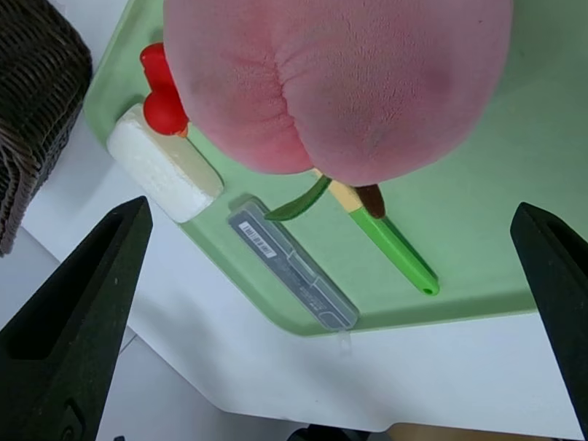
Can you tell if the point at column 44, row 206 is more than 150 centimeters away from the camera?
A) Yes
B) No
B) No

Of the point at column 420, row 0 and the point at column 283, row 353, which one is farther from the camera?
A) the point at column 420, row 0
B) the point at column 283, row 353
B) the point at column 283, row 353

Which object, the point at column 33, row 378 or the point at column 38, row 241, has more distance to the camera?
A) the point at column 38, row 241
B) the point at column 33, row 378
A) the point at column 38, row 241

